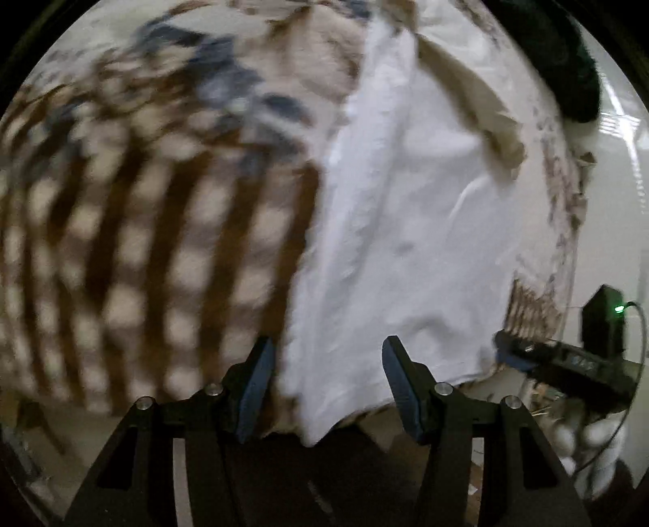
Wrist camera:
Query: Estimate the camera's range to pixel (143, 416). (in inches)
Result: ~2.2 in.
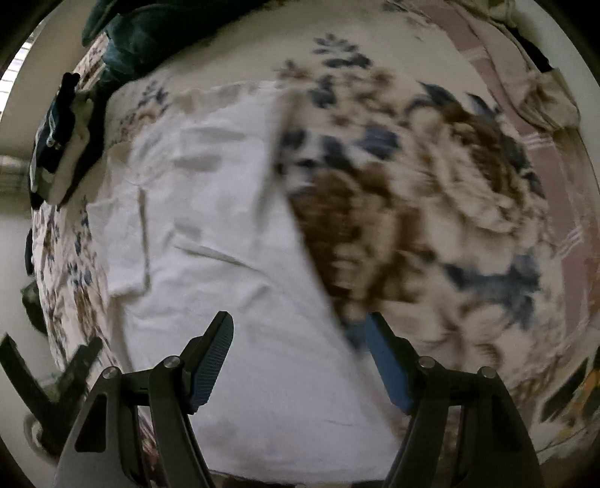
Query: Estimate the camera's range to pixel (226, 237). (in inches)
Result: ~8.2 in.
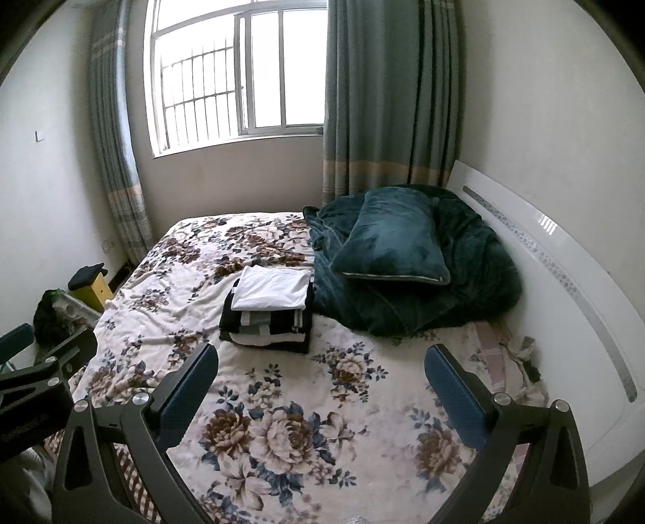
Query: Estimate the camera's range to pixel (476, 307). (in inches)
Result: ~34.1 in.
